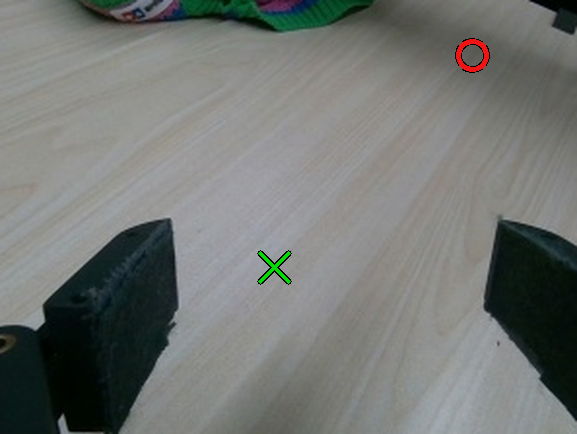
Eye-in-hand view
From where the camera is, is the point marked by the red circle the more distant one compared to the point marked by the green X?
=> Yes
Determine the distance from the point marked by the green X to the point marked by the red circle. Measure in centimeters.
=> 24.9
